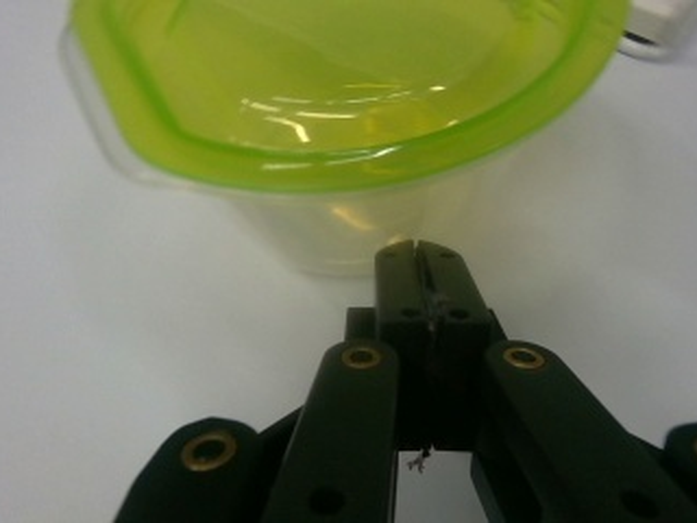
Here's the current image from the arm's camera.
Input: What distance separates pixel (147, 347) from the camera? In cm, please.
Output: 12.8 cm
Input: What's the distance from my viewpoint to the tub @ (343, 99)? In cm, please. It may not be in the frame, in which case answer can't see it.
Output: 16.1 cm
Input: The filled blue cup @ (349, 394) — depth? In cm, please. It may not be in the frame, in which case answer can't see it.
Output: can't see it
